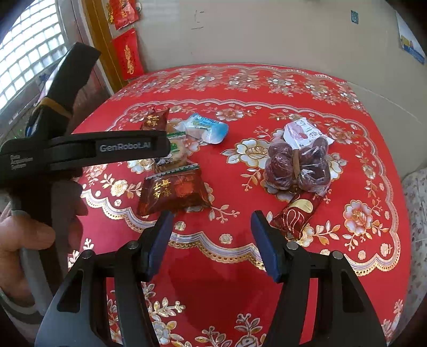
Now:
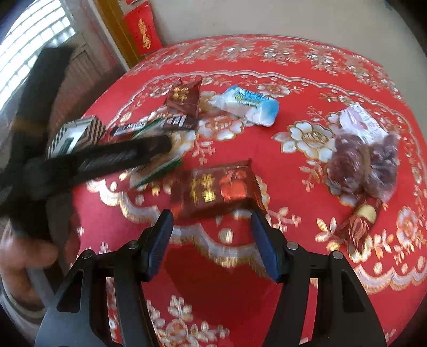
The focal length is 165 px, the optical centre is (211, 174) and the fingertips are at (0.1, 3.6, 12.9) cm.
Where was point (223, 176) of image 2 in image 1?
[177, 179]
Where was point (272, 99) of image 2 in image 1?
[222, 123]
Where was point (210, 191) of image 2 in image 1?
[167, 191]
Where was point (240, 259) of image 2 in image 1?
[191, 243]
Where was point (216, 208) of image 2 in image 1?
[171, 204]
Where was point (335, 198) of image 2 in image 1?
[272, 196]
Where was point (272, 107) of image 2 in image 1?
[220, 129]
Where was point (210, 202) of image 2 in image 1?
[167, 199]
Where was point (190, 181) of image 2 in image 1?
[153, 186]
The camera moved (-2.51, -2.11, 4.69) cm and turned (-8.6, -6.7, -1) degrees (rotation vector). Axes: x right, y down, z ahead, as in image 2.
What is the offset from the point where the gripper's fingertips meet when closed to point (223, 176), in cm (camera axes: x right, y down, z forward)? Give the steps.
In image 1: (177, 179)
Lens distortion: small
With the camera's turn undone = (177, 179) rotated by (8.6, 6.7, 1) degrees = (197, 154)
Disparity in x = 197 − 223 = -26 px
Pixels from centre = 197 − 211 = -14 px
Depth = (focal length × move right − pixels from centre × move ahead) / disparity = (165 × (-2.51) − (-14) × 4.69) / (-26) = (-414.15 − (-65.66)) / (-26) = -348.49 / (-26) = 13.4 cm
Right of the camera = (x − centre x) × depth / focal length = (223 − 211) × 13.4 / 165 = 1.0 cm
Down from the camera = (y − centre y) × depth / focal length = (176 − 174) × 13.4 / 165 = 0.2 cm
Offset = (right, down, depth) − fingertips = (1.0, 0.2, 13.4) − (0.1, 3.6, 12.9) = (0.9, -3.4, 0.5) cm
If I closed now, would that point be between the fingertips? no
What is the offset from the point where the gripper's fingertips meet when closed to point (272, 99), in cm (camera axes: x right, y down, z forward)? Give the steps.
In image 1: (222, 123)
Lens distortion: too large to triangulate
Depth ≈ 15.5 cm
Right of the camera ≈ 6.5 cm
Down from the camera ≈ -8.0 cm
Offset = (right, down, depth) − fingertips = (6.5, -8.0, 15.5) − (0.1, 3.6, 12.9) = (6.4, -11.6, 2.6) cm
If I closed now, would that point be between the fingertips? no
